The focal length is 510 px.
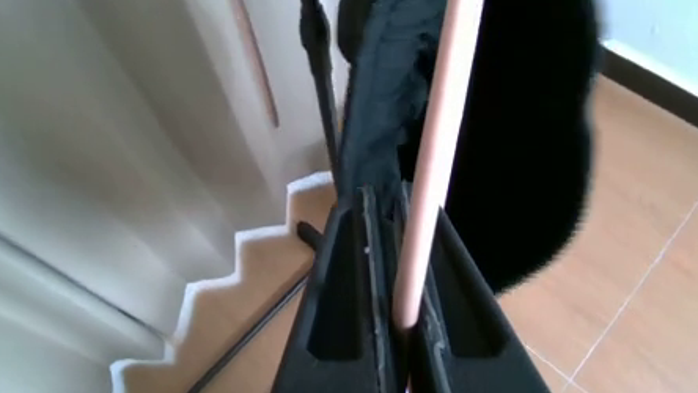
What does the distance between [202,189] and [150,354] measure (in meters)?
0.413

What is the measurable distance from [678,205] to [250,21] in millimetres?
1178

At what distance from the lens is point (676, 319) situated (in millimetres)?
1207

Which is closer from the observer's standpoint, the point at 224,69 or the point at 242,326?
the point at 224,69

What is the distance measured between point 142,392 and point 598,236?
3.958 feet

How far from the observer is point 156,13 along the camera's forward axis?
2.440ft

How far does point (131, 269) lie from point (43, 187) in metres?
0.301

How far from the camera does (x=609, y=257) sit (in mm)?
1301

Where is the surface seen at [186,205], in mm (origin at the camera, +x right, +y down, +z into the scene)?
(-327, 19, 1035)

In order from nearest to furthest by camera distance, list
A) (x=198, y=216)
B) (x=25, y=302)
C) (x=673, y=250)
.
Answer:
(x=25, y=302) → (x=198, y=216) → (x=673, y=250)

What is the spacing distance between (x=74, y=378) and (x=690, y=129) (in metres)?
1.712

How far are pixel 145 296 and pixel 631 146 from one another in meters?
1.337

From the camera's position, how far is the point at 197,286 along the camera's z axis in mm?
1315

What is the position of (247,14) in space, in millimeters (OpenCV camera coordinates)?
(-178, -317, 921)

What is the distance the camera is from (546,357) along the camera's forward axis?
46.56 inches

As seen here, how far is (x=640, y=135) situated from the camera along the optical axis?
147.9 cm

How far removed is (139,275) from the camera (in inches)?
41.73

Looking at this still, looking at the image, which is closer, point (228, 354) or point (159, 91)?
point (159, 91)

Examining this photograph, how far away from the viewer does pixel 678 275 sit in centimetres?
126.1

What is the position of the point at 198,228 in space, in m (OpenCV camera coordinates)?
(-0.318, 0.069, 1.086)

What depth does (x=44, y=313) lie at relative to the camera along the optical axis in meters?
0.901

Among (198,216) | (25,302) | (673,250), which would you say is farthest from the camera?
(673,250)

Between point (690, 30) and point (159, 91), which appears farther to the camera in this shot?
point (690, 30)
